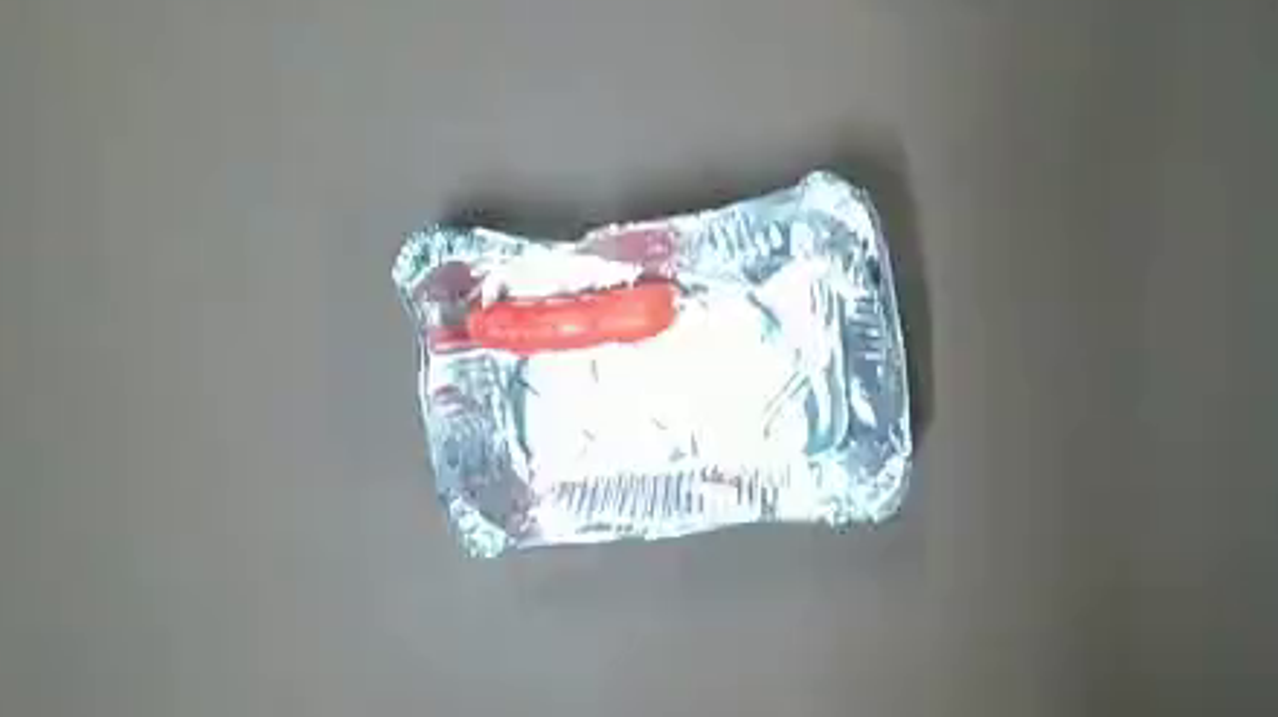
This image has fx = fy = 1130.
Question: Along the viewing direction, how far away is the red-orange sausage?
A: 4.7 inches
B: 9.8 inches
C: 20.6 inches
D: 43.4 inches
Answer: C

Question: I need the width of the foil pan.
A: 10.1 inches
B: 17.6 inches
C: 5.7 inches
Answer: C

Question: What's the end-to-end length of the foil pan?
A: 8.9 inches
B: 16.4 inches
C: 4.8 inches
D: 2.6 inches
Answer: A

